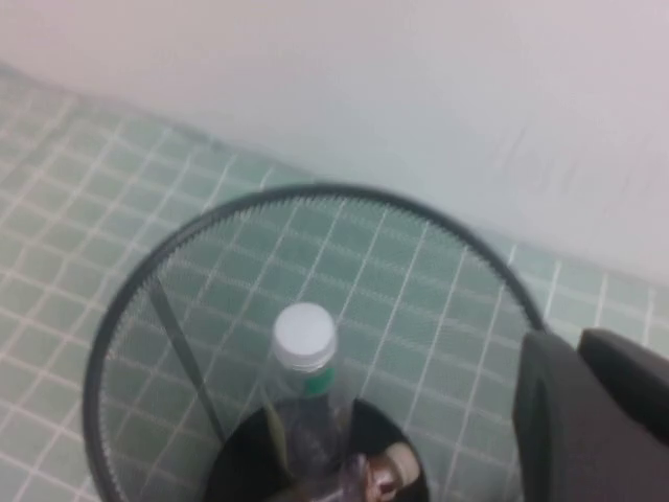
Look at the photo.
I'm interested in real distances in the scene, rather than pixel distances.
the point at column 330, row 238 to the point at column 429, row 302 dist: 14 cm
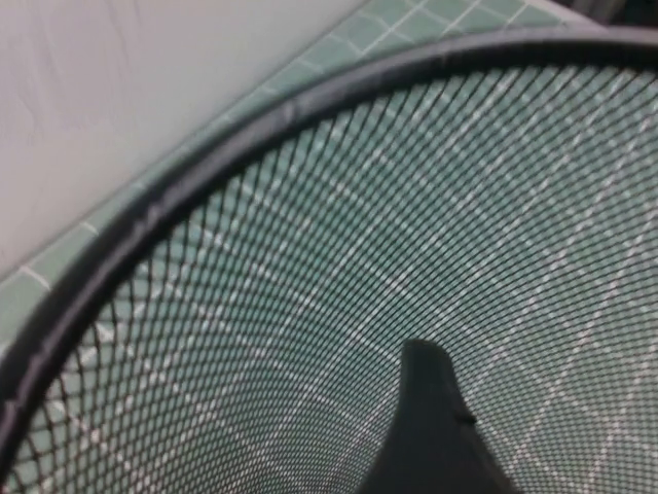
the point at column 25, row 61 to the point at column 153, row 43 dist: 10 cm
